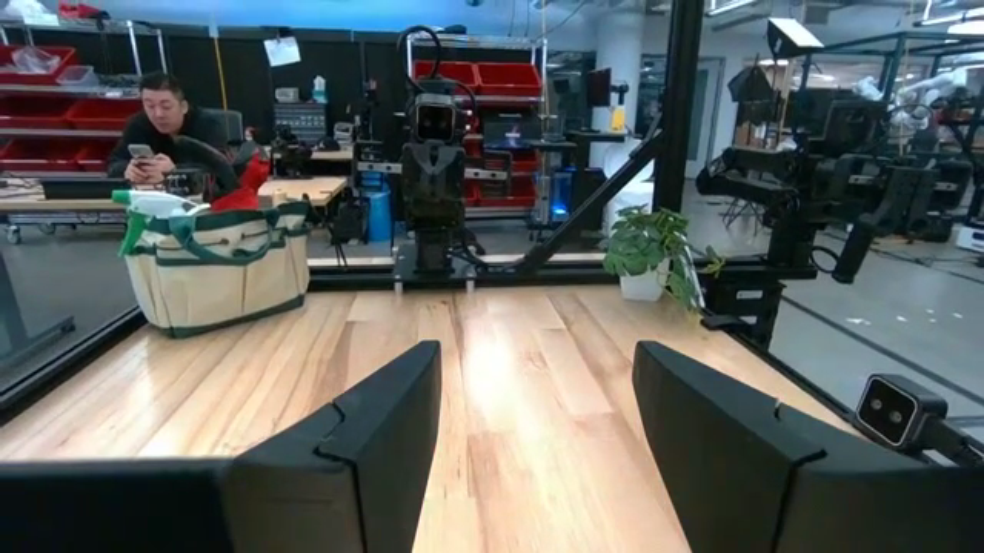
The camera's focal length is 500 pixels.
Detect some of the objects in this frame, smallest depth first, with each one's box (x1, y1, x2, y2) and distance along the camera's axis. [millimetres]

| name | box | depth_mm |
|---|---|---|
| green potted plant | [603, 206, 723, 309] | 661 |
| red cloth | [211, 152, 271, 212] | 674 |
| black computer monitor | [824, 100, 887, 155] | 719 |
| black computer monitor | [584, 68, 612, 108] | 3967 |
| red storage bin | [0, 140, 80, 174] | 4102 |
| red storage bin | [68, 98, 141, 131] | 4149 |
| red storage bin | [75, 141, 115, 172] | 4191 |
| red storage bin | [477, 63, 541, 97] | 4584 |
| metal shelving rack | [406, 34, 547, 220] | 4729 |

